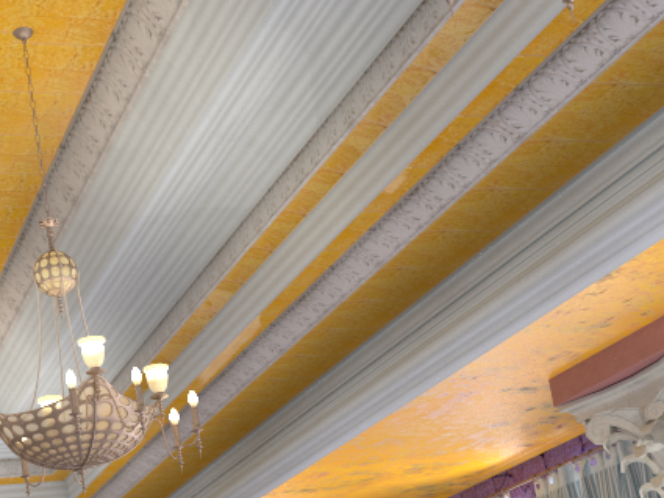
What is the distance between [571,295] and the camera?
5919mm

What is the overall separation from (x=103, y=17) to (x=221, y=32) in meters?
0.73

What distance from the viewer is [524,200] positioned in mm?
6338

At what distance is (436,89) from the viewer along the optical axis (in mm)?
5716

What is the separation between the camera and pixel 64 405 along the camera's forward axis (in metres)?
5.44

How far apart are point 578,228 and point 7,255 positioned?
13.8 ft

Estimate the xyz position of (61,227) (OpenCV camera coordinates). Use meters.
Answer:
(-1.59, -0.13, 7.99)

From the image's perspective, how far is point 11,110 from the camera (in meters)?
7.03

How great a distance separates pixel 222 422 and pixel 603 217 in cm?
413

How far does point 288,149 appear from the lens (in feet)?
21.6

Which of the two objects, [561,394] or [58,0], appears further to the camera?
[561,394]

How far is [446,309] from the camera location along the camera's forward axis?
7.12 m

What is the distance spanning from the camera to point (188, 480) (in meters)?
10.6

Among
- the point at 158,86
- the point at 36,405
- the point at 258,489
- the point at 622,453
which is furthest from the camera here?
the point at 36,405

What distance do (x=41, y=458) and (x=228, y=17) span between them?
2001mm

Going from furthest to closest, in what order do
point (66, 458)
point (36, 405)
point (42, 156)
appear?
point (36, 405), point (42, 156), point (66, 458)

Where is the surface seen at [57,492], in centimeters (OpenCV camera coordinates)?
(-233, 204, 1114)

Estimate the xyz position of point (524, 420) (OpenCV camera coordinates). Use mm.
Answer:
(1139, 1023, 8067)

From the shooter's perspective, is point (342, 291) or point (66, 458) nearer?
point (66, 458)

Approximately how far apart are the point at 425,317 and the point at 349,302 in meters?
0.47

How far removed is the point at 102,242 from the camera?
305 inches

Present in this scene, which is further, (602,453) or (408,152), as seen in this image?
(602,453)

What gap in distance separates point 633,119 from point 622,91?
29 cm
